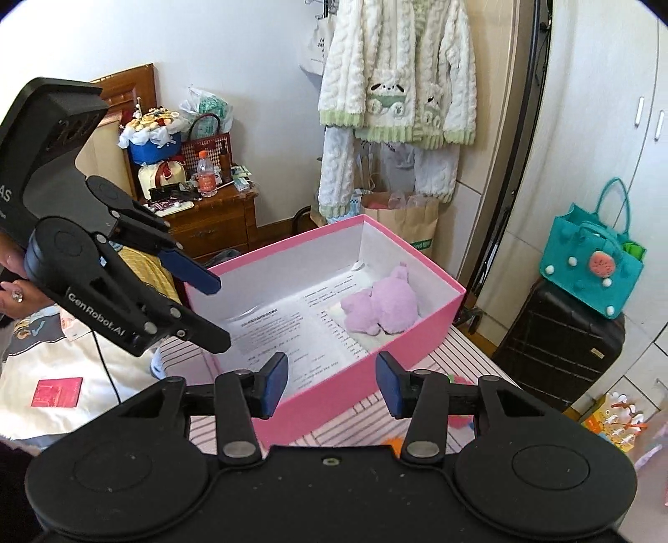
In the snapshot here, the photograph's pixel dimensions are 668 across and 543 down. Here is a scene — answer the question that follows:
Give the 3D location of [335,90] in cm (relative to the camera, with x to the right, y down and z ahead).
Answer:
(1.3, -53.8, 71.8)

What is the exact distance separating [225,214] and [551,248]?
3.417 feet

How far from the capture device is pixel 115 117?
818 mm

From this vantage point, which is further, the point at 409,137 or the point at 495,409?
the point at 409,137

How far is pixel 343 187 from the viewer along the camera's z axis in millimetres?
976

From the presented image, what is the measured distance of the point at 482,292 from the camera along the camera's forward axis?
3.668 feet

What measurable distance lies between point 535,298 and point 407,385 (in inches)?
32.40

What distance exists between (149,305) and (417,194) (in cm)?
118.8

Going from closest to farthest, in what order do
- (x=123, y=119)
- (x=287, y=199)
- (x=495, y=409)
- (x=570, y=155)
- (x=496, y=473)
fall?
1. (x=496, y=473)
2. (x=495, y=409)
3. (x=570, y=155)
4. (x=123, y=119)
5. (x=287, y=199)

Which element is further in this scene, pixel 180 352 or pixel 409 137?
pixel 409 137

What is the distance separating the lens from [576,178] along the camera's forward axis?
2.139 feet

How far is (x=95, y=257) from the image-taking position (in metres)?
0.125

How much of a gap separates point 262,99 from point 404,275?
116.5 centimetres

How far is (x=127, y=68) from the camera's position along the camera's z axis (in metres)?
0.761

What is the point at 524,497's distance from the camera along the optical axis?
39 mm

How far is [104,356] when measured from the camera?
0.592 m

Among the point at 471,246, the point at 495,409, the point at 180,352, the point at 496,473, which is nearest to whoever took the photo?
the point at 496,473

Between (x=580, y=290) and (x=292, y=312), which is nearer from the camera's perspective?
(x=292, y=312)

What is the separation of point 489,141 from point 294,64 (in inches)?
34.86

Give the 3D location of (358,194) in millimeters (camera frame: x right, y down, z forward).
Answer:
(115, -388, 1233)

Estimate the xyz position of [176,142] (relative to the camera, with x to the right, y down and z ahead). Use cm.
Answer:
(-55.9, -53.2, 93.7)

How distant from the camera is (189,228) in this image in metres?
0.998

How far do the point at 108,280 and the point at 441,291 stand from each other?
35.3 centimetres
